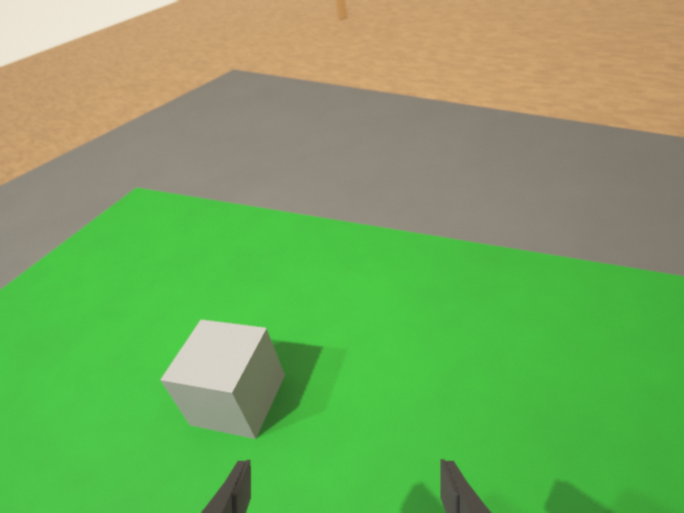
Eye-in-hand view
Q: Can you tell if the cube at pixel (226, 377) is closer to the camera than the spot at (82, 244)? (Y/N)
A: Y
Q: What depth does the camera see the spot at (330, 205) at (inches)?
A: It's about 15.7 in away.
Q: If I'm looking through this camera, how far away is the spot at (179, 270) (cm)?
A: About 36.4 cm from the camera.
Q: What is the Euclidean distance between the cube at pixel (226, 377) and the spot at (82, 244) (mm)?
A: Around 254 mm, point to point.
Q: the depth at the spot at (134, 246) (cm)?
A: Maybe 39.9 cm.
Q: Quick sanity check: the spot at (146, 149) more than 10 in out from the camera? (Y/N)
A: Y
